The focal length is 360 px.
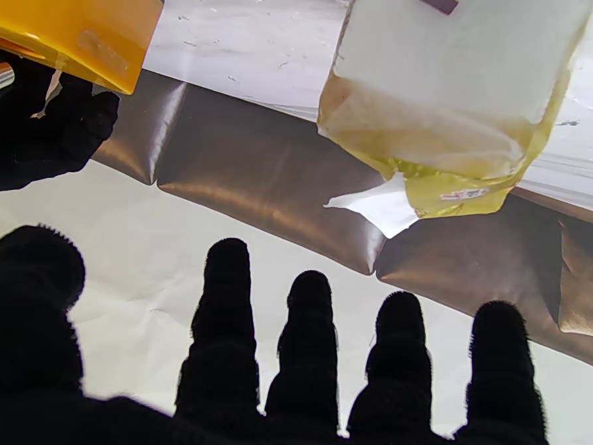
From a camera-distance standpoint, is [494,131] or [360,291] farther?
[360,291]

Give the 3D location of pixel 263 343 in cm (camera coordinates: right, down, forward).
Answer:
(-5.2, 19.3, 56.6)

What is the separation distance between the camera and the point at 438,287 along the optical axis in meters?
0.530

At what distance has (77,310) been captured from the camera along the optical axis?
614 mm

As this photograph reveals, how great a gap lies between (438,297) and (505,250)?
117mm

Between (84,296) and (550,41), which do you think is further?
(84,296)

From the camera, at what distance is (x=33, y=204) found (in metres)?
0.634

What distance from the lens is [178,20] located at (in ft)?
1.018

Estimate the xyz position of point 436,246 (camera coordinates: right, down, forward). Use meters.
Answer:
(0.206, 0.036, 0.531)

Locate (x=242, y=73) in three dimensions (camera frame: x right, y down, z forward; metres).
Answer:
(-0.062, -0.169, 0.413)

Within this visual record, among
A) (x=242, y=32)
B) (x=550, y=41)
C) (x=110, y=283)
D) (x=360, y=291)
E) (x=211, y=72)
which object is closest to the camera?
(x=550, y=41)

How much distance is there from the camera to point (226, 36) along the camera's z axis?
1.015ft

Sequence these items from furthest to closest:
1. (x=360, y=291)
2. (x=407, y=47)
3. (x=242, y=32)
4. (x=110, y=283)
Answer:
(x=110, y=283) > (x=360, y=291) > (x=242, y=32) > (x=407, y=47)

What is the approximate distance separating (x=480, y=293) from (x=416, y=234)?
126mm

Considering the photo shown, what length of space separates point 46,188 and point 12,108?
1.546ft

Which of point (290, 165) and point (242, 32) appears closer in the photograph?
point (242, 32)

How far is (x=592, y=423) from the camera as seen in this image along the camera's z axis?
503 mm

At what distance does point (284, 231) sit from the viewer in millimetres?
564

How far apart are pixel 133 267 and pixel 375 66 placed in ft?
1.850

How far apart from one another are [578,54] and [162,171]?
1.836 feet

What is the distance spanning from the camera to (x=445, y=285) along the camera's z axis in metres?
0.528

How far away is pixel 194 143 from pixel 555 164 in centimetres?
48.9

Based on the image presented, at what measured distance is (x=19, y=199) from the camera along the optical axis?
0.639 meters
